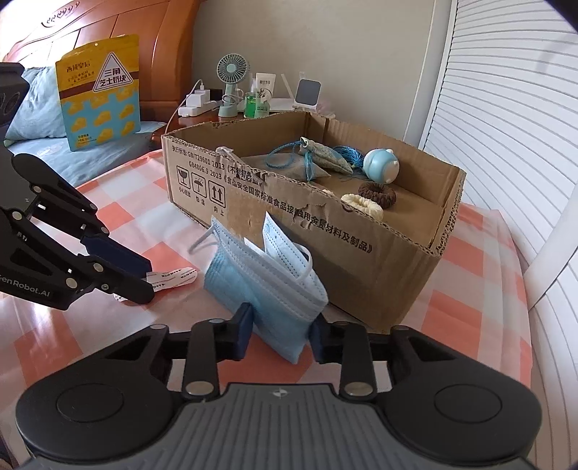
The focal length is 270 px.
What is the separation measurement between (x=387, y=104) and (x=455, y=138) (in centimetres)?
33.7

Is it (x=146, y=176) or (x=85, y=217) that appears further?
(x=146, y=176)

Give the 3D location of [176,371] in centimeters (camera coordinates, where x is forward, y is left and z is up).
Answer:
(13.4, 5.8, -7.0)

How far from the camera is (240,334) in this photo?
0.10 meters

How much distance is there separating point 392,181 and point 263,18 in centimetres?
82.3

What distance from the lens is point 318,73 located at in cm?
80.2

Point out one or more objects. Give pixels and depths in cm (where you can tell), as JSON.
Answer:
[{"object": "cream scrunchie", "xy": [362, 206]}, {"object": "pink adhesive bandage strip", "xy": [177, 276], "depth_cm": 18.9}, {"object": "brown scrunchie", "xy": [377, 193], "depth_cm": 27.3}, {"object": "cardboard box", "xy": [361, 260], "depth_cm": 15.0}, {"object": "nightstand", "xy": [202, 118]}, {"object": "yellow snack bag", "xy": [99, 94], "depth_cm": 52.3}]

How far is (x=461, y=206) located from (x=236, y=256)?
14.42 inches

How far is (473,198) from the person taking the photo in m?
0.47

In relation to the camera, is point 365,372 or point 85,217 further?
point 85,217

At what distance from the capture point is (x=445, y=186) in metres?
0.30

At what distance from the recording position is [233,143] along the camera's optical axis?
299 millimetres

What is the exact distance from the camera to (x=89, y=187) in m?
0.28

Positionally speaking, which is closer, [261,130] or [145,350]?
[145,350]

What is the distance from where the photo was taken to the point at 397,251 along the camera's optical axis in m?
0.13

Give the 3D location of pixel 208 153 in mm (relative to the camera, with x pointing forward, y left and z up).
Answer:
(189, 53, 71)

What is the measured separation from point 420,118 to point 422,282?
927 millimetres

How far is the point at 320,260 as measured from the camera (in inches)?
6.71
